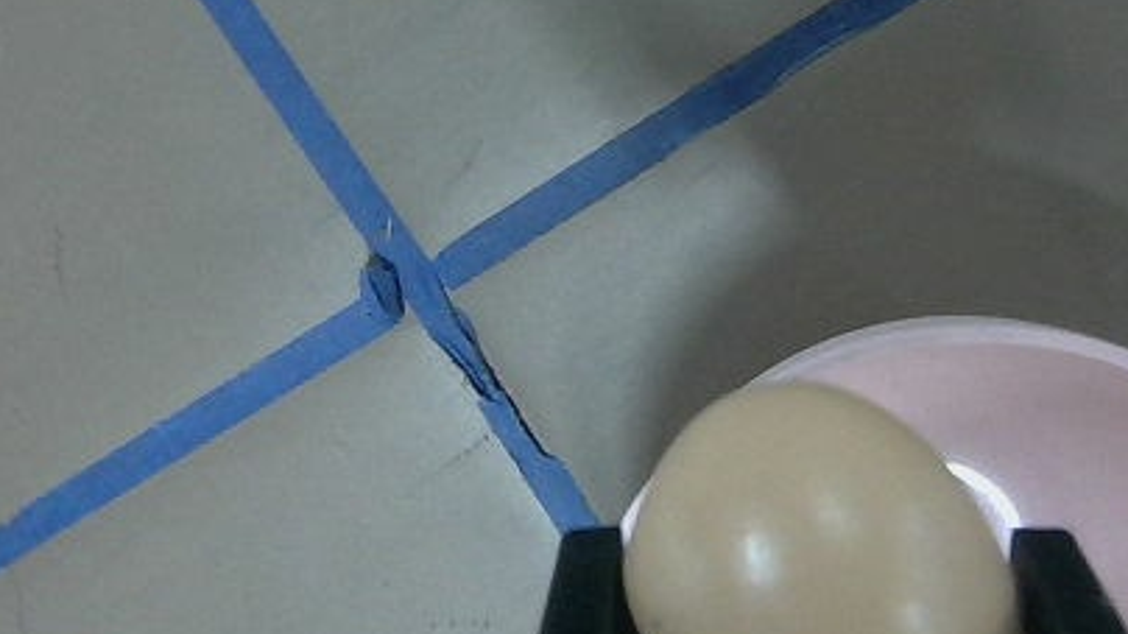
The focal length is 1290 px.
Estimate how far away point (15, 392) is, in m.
0.31
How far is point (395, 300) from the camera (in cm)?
30.0
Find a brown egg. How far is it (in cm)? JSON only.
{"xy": [822, 587], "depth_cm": 13.9}
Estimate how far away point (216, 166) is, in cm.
29.9
